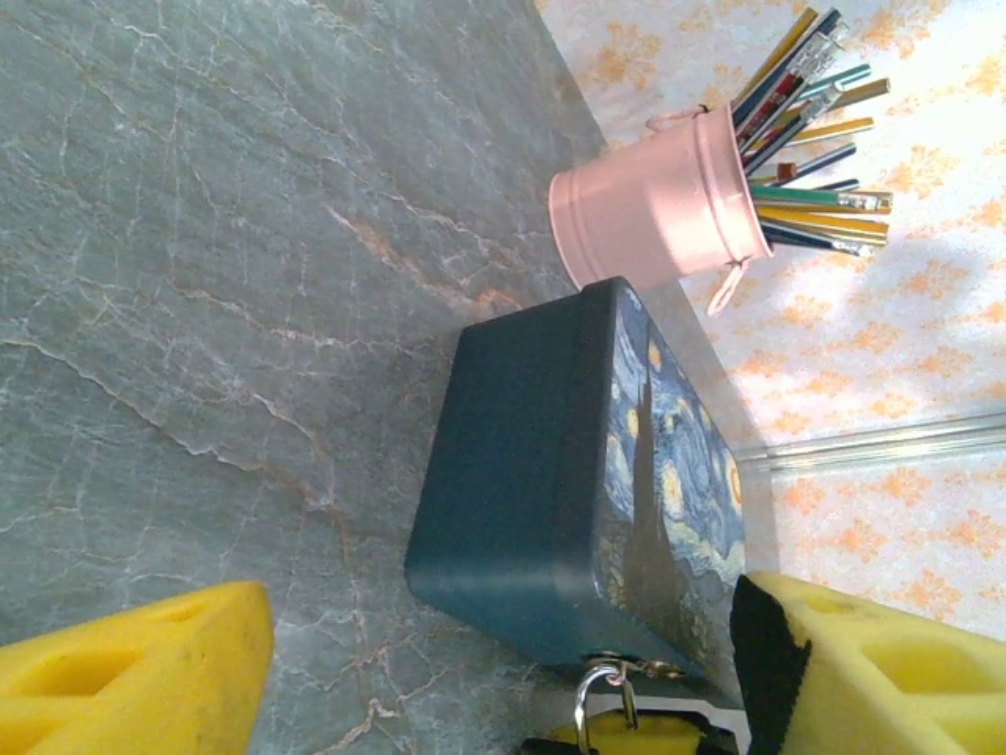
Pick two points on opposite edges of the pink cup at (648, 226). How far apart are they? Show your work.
Real span: about 11.4 cm
Endpoints: (559, 253), (751, 196)
Span in the image = sqrt((751 - 559)^2 + (253 - 196)^2) = 200 px
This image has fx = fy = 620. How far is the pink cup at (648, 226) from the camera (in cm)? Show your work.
Distance from the camera = focal length * real span / span in the image = 620 * 11.4 / 200 = 35.3 cm
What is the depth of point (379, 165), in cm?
25.1
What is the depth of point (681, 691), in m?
0.265
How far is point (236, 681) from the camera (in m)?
0.083
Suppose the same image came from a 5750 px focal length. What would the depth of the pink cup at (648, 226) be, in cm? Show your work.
Distance from the camera = focal length * real span / span in the image = 5750 * 11.4 / 200 = 327.8 cm
